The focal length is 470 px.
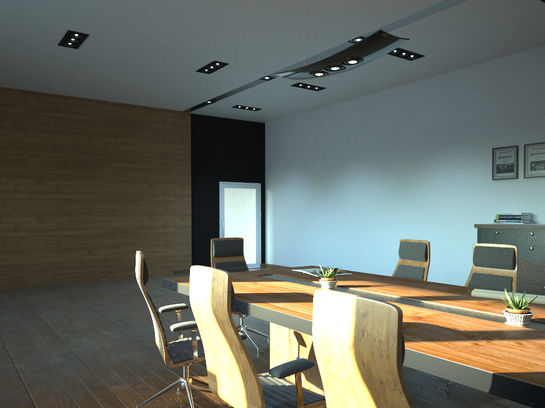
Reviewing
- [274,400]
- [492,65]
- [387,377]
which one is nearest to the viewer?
[387,377]

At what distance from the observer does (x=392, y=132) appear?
28.6 ft

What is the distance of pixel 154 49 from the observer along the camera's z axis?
667cm

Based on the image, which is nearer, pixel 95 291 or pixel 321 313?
pixel 321 313

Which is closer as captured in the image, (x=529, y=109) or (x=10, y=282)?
(x=529, y=109)

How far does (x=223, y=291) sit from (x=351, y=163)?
7.82 meters

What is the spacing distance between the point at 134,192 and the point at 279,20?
5615 millimetres

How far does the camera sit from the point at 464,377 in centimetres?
183

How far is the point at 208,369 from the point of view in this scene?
259 cm

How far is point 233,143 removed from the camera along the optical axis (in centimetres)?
1158

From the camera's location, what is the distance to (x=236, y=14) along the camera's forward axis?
549 cm

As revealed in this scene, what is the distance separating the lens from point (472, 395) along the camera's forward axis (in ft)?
11.7

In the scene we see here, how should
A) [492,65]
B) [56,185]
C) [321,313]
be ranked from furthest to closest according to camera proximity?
[56,185] > [492,65] > [321,313]

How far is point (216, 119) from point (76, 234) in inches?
165

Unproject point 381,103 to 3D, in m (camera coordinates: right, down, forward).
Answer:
(2.06, -2.32, 8.94)

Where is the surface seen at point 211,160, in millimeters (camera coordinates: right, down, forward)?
(-1464, -1565, 11227)

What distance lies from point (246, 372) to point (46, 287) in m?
7.91

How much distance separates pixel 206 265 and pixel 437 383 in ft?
26.1

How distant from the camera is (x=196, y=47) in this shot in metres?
6.57

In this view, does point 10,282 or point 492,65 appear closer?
point 492,65

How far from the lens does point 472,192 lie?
7440 millimetres

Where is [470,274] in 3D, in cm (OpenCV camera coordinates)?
(176, 43, 419)

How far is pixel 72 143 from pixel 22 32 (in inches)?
138
